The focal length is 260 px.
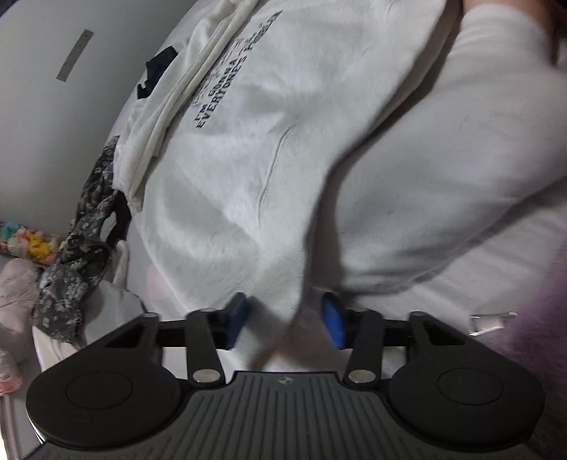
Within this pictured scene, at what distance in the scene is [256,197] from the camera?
17.9 cm

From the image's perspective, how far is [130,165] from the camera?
0.347m

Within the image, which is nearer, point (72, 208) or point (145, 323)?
point (145, 323)

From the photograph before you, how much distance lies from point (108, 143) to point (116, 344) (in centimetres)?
70.4

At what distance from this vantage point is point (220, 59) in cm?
34.4

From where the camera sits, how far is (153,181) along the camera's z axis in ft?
1.156

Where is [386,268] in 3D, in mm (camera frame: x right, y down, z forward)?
(51, 17, 124)

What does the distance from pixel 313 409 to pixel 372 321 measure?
0.051 meters

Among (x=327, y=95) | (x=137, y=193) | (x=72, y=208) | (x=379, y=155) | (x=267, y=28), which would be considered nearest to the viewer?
(x=379, y=155)

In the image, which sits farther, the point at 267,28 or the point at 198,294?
the point at 267,28

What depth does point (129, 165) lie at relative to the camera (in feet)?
1.139

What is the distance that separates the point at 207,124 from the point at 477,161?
28.4 centimetres

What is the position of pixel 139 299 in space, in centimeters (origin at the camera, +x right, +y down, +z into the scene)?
(-19.4, 8.6, 30.9)

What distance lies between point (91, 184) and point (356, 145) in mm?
665

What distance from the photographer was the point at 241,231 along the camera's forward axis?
202 millimetres

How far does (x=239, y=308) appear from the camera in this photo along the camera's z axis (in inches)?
4.84

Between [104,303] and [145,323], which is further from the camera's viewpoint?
[104,303]

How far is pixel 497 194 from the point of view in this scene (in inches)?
3.51

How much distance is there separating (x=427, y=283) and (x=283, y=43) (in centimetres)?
28.3

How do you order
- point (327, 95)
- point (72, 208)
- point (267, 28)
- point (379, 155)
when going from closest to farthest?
point (379, 155), point (327, 95), point (267, 28), point (72, 208)

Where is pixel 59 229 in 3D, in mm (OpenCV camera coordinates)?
(-1929, -52, 1648)

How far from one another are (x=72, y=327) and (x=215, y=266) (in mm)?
291

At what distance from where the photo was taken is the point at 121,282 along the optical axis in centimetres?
35.3
